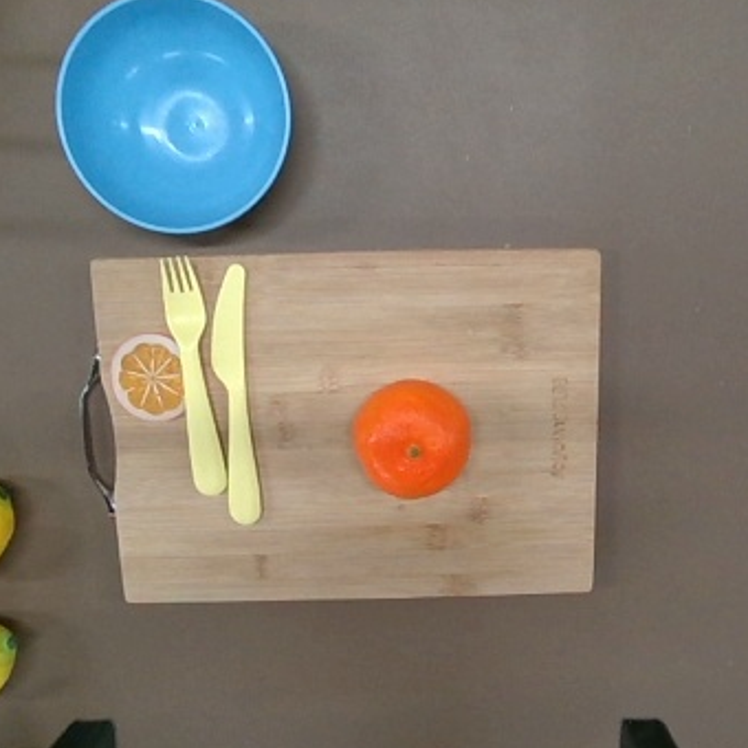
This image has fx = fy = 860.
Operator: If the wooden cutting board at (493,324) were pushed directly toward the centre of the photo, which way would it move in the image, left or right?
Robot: left
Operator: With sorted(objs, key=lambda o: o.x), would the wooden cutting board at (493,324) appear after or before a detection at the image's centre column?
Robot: after
